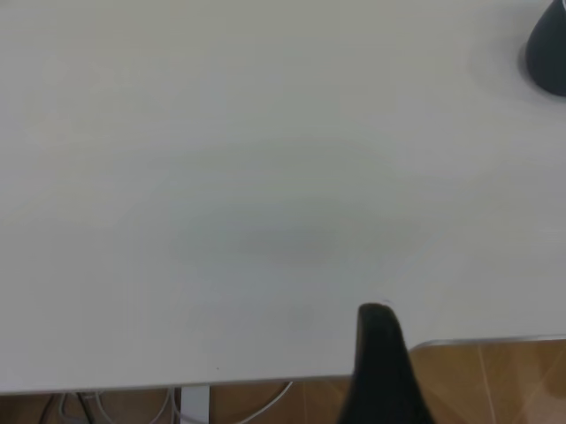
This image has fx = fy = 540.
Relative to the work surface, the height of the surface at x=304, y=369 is 0.0 centimeters.
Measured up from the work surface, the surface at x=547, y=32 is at 6.9 centimeters.
